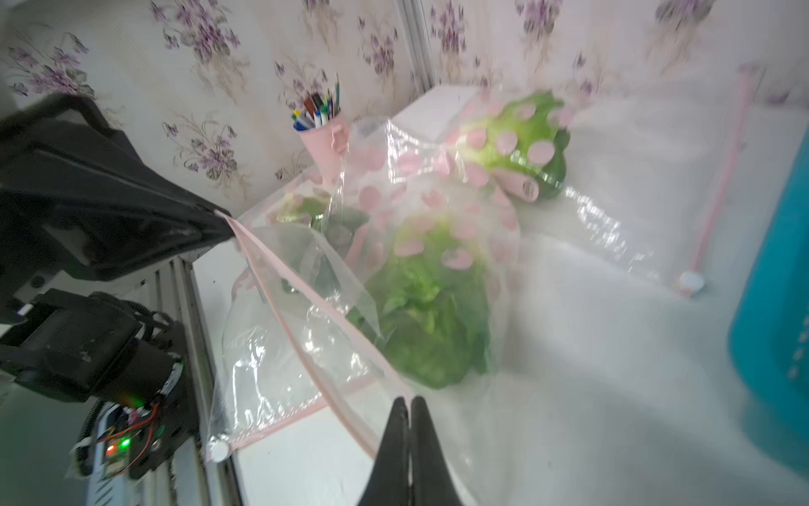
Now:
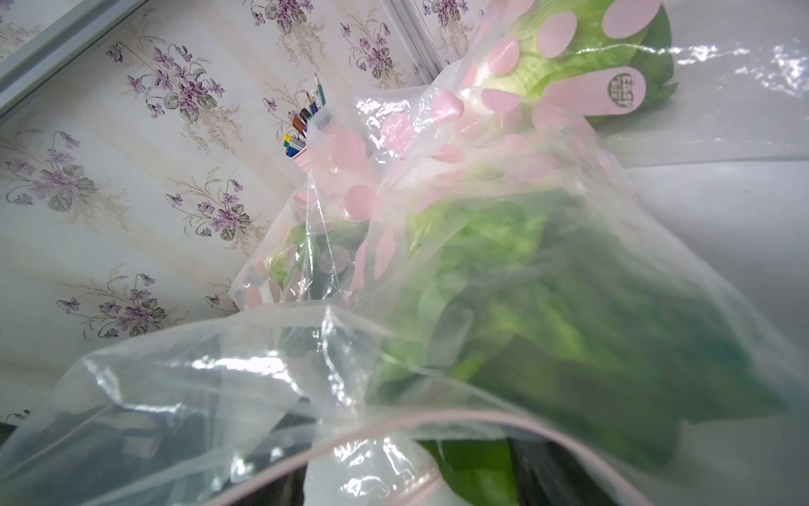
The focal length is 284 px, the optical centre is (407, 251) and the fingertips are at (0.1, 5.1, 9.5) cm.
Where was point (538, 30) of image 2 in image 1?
[498, 133]
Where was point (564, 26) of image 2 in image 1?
[511, 140]
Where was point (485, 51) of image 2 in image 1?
[467, 122]
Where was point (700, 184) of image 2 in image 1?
[551, 250]
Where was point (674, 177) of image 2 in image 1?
[542, 243]
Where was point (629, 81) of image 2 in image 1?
[532, 186]
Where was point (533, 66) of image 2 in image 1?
[491, 152]
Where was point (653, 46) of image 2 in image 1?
[547, 174]
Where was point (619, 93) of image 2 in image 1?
[527, 190]
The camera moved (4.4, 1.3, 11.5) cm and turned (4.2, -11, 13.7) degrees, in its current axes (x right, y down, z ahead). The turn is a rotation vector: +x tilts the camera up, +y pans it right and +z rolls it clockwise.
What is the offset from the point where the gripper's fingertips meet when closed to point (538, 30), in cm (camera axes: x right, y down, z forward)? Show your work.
In image 1: (498, 133)
Lens distortion: small
Corrected for the turn = (498, 133) rotated by (-4.2, 11, -13.7) degrees = (528, 124)
Shift in y = 124 − 30 = 94 px
Pixels from centre = 124 − 251 = -127 px
Depth = (focal length × move down − pixels from centre × move ahead) / shift = (284 × 1.3 − (-127) × 11.5) / 94 = (369.2 − (-1460.5)) / 94 = 1829.7 / 94 = 19.5 cm
Right of the camera ≈ 9.0 cm
Down from the camera ≈ -14.2 cm
Offset = (right, down, depth) − fingertips = (9.0, -14.2, 19.5) − (0.1, 5.1, 9.5) = (8.9, -19.3, 10.0) cm
Between the fingers? no
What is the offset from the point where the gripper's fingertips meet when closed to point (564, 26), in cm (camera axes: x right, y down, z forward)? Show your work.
In image 1: (511, 140)
Lens distortion: small
Corrected for the turn = (511, 140) rotated by (-4.2, 11, -13.7) degrees = (544, 126)
Shift in y = 126 − 26 = 100 px
Pixels from centre = 126 − 251 = -125 px
Depth = (focal length × move down − pixels from centre × move ahead) / shift = (284 × 1.3 − (-125) × 11.5) / 100 = (369.2 − (-1437.5)) / 100 = 1806.7 / 100 = 18.1 cm
Right of the camera ≈ 10.1 cm
Down from the camera ≈ -13.4 cm
Offset = (right, down, depth) − fingertips = (10.1, -13.4, 18.1) − (0.1, 5.1, 9.5) = (10.0, -18.5, 8.6) cm
Between the fingers? no
